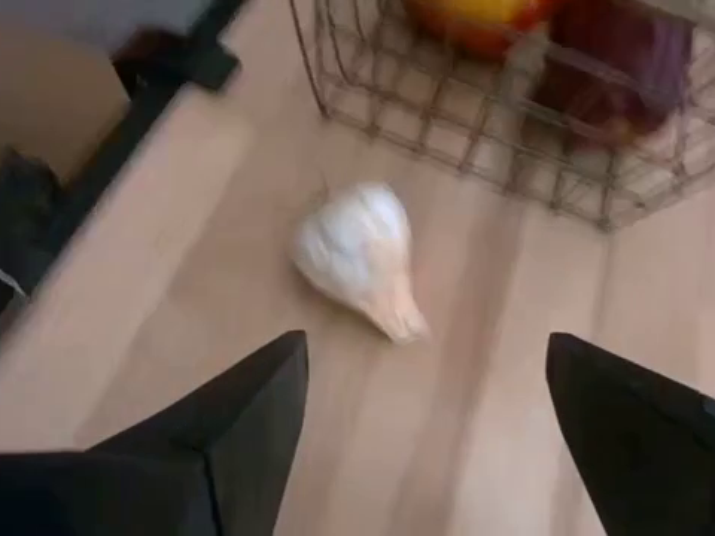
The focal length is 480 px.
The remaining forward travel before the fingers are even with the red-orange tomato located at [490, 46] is 18.9 centimeters.
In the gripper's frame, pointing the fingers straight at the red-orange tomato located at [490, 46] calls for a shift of 4.5 centimeters right and 7.8 centimeters up.
